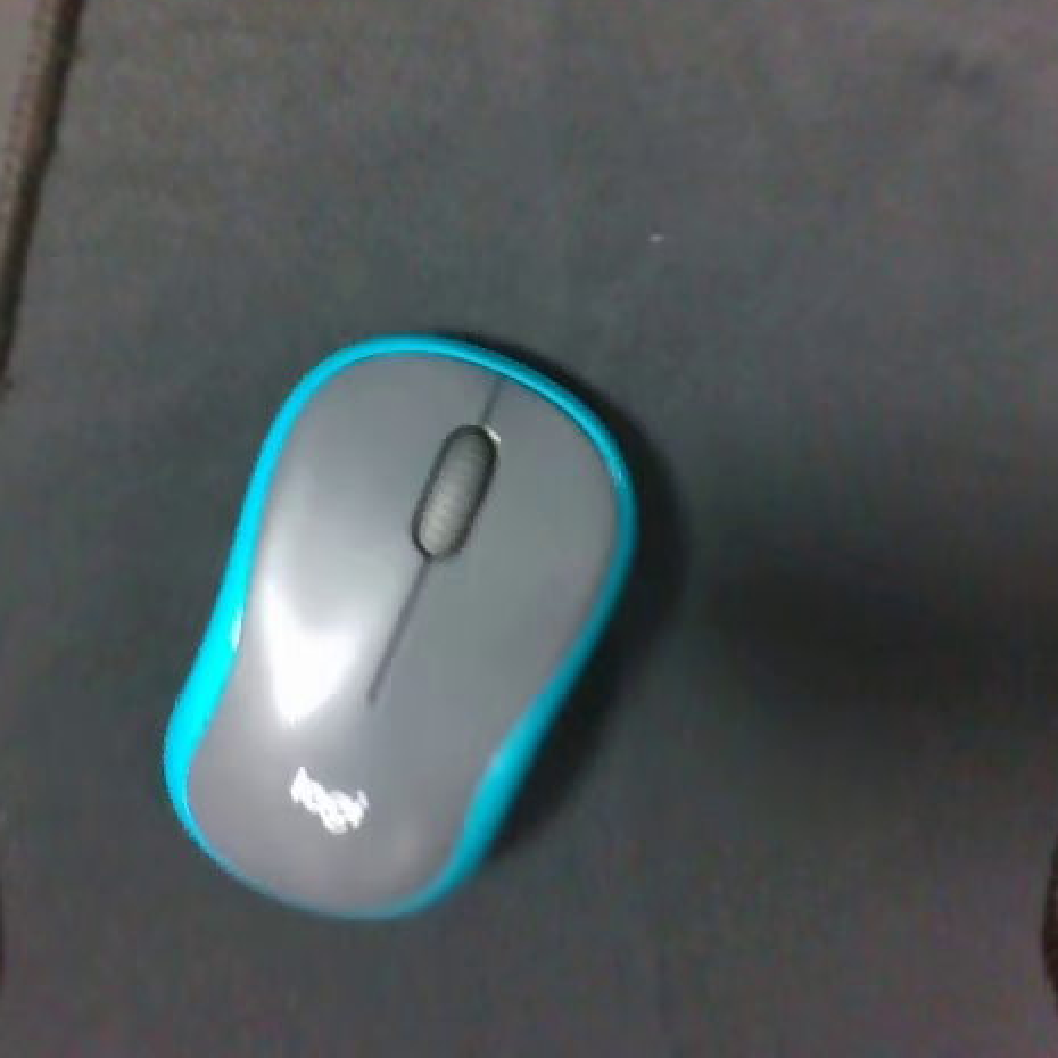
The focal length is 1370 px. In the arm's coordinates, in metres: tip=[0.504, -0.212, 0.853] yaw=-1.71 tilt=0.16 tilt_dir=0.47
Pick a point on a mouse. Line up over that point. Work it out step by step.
Mouse: at (435, 535)
Spot straight below the gripper: (542, 572)
Error right in the picture ≈ -0.015 m
Error up in the picture ≈ 0.007 m
Picture right, in the arm's axes = (cos(yaw), sin(yaw)) = (cos(-1.71), sin(-1.71)) = (-0.139, -0.990)
Picture up, in the arm's axes = (-sin(yaw), cos(yaw)) = (0.990, -0.139)
Move = error right · picture right + error up · picture up = -0.015 · (-0.139, -0.990) + 0.007 · (0.990, -0.139) = (0.009, 0.014) m
New position = tip + move = (0.504, -0.212) + (0.009, 0.014) = (0.513, -0.198) m
Length of the move = √(0.009² + 0.014²) = 0.017 m
Lined up already (within 0.02 m)? 0.017 < 0.02, so yes
